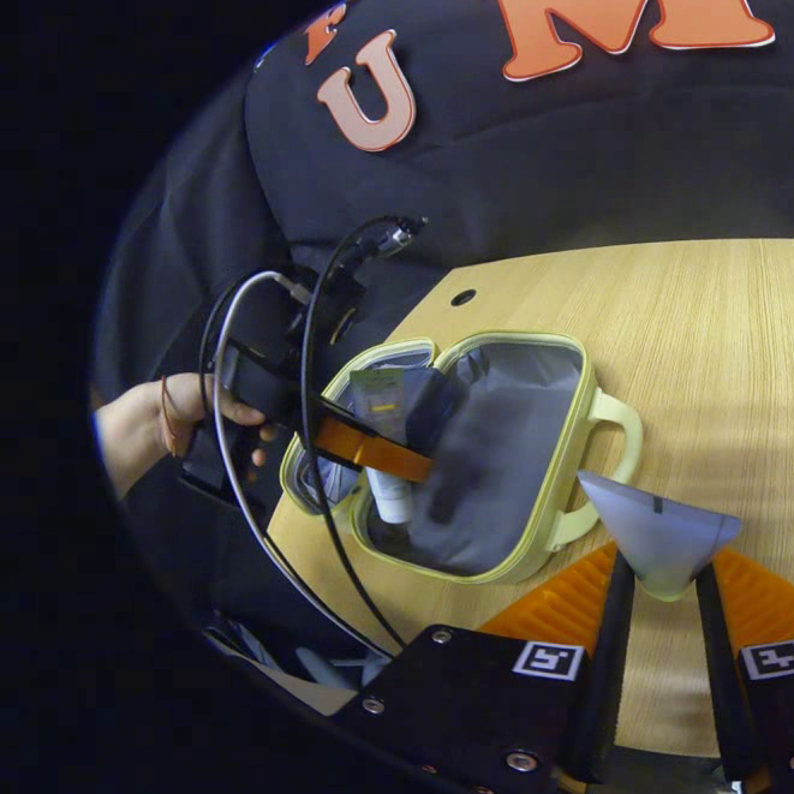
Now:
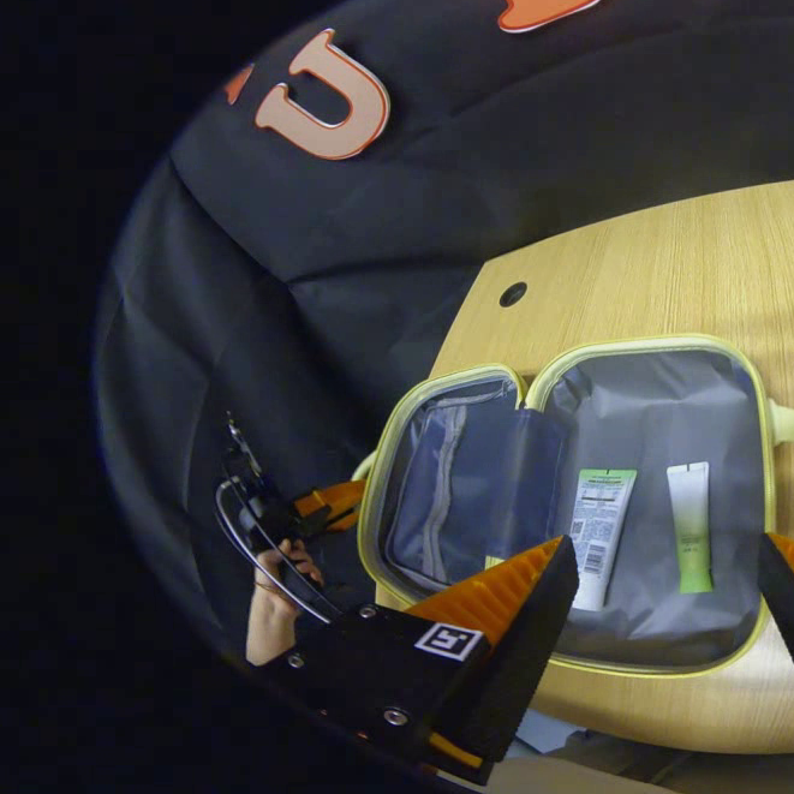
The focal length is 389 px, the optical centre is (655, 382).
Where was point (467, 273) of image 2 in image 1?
[436, 275]
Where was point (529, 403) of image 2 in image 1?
[435, 364]
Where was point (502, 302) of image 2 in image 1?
[453, 302]
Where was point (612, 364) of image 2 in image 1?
[505, 351]
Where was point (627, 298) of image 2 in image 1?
[542, 313]
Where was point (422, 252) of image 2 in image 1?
[405, 247]
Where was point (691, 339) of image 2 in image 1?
[560, 337]
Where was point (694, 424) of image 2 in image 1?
[547, 405]
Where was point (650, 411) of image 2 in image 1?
[523, 392]
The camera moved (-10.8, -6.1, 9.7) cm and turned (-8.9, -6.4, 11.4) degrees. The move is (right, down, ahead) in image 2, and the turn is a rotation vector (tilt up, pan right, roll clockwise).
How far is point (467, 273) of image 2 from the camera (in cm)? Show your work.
Same point in image 1: (436, 275)
Lens distortion: too large to triangulate
Estimated depth ≈ 70.5 cm
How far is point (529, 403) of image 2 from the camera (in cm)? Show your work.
Same point in image 1: (435, 364)
Lens distortion: too large to triangulate
Estimated depth ≈ 35.0 cm
